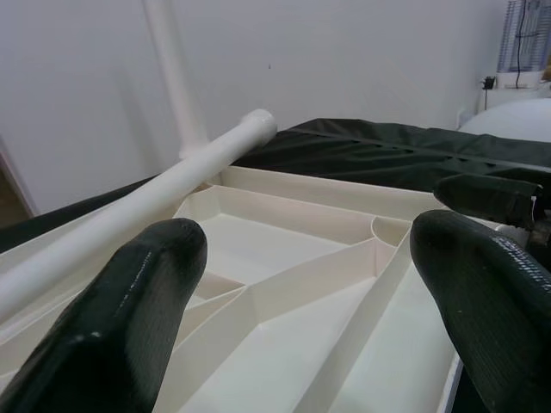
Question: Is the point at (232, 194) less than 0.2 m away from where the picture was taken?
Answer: No

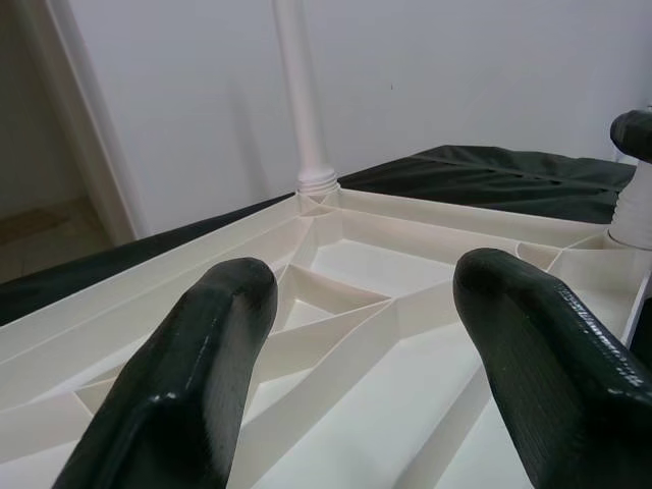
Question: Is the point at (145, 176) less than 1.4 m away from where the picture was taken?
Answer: Yes

